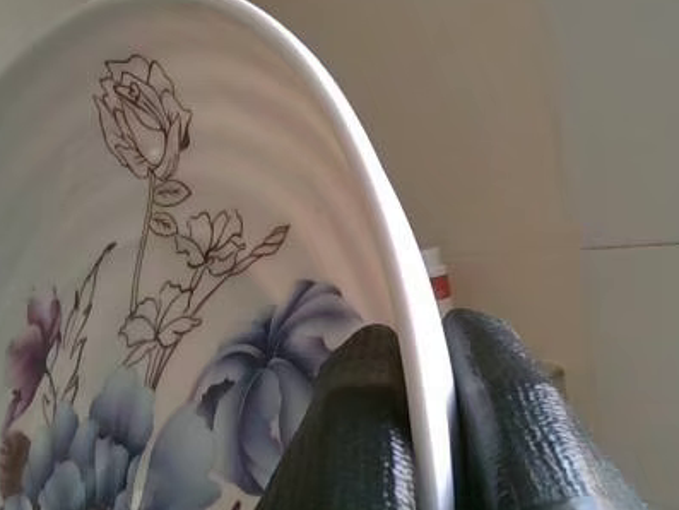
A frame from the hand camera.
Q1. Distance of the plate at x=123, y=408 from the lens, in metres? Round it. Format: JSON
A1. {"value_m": 0.15}

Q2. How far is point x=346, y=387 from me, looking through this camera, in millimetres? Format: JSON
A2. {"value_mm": 70}

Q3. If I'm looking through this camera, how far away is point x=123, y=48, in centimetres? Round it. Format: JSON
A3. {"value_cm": 16}

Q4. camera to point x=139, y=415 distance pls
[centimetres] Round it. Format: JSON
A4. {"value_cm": 15}

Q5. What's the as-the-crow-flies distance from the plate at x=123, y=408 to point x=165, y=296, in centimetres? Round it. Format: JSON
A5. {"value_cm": 3}

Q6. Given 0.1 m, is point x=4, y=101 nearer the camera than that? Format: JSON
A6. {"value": false}

